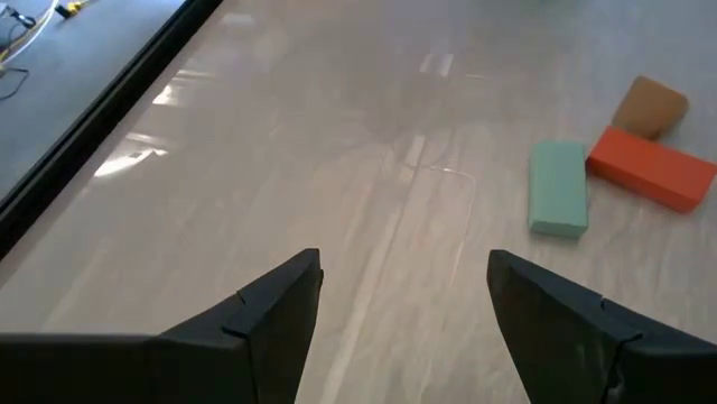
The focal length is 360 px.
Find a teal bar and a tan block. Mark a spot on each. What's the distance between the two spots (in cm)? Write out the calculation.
Teal bar: pixel (559, 187), depth ≈ 21.5 cm
Tan block: pixel (649, 107), depth ≈ 21.7 cm
Difference in the image plane ≈ 7.5 cm
Depth difference = 21.7 - 21.5 = 0.2 cm
Distance = sqrt(difference in the image plane^2 + depth difference^2) = sqrt(7.5^2 + 0.2^2) = 7.5 cm
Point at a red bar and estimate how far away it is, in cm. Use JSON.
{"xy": [652, 168], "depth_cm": 21.0}
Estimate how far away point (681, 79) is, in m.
0.256
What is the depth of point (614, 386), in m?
0.058
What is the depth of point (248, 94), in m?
0.335
